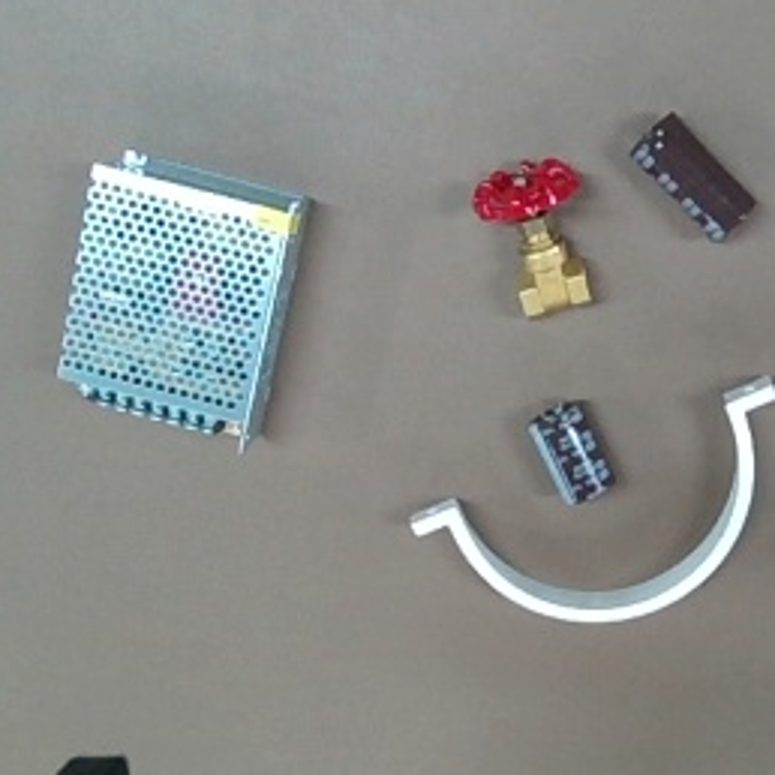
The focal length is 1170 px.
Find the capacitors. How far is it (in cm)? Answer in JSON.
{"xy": [572, 449], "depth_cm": 59.0}
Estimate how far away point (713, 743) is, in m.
0.645
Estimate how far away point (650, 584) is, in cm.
62.1
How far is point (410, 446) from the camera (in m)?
0.618
